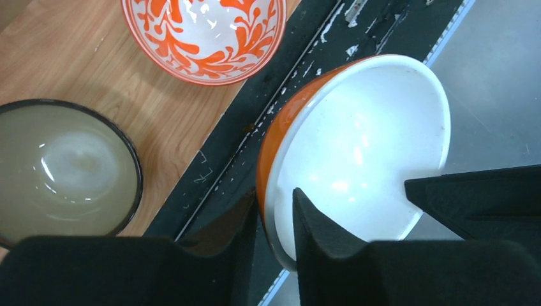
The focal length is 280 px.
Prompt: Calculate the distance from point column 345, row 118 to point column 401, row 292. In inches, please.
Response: 5.6 in

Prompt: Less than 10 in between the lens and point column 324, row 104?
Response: Yes

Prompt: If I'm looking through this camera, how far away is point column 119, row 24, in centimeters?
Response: 23.0 cm

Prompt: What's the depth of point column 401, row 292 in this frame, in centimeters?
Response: 3.0 cm

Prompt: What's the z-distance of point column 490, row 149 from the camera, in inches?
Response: 14.5 in

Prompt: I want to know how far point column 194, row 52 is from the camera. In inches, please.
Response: 9.1 in

